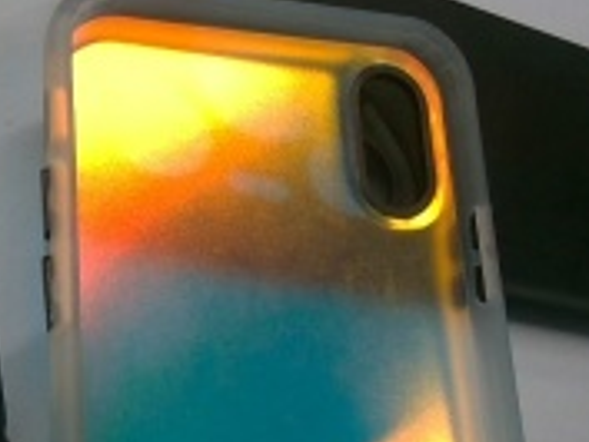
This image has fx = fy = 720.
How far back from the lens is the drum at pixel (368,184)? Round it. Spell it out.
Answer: Can't see any drum.
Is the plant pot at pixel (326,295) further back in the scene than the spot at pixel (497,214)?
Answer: Not in this picture.
Depth of the spot at pixel (357,61) from the viewer? Round it. Spell it out.
Answer: Six inches.
Does this frame include the case?
Answer: Yes.
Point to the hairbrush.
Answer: Hairbrush not visible.
